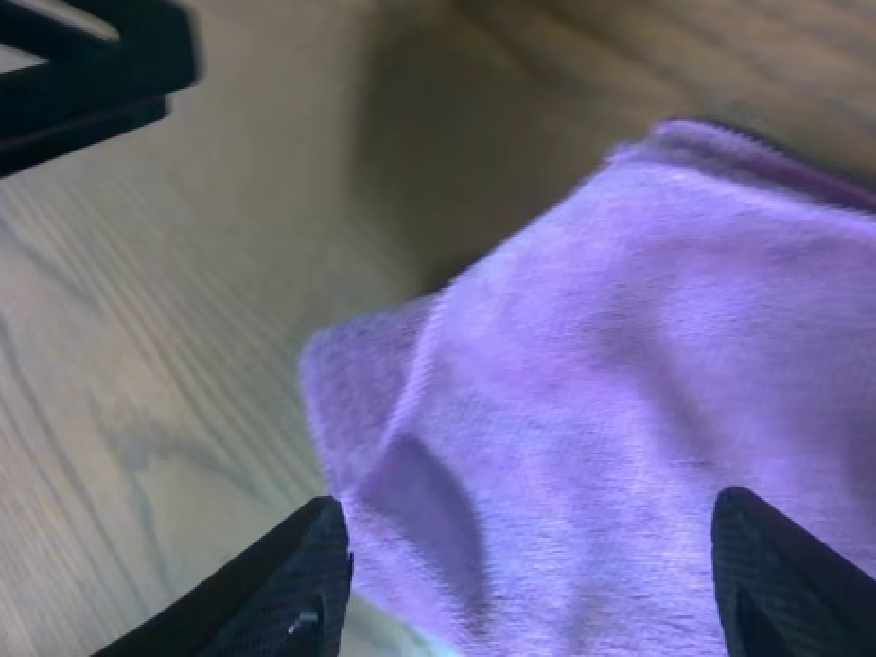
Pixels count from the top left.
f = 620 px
How far does the hand need to go straight ahead to be even with the lilac cloth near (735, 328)?
7.5 cm
To center the gripper on the lilac cloth, go left or right?
right
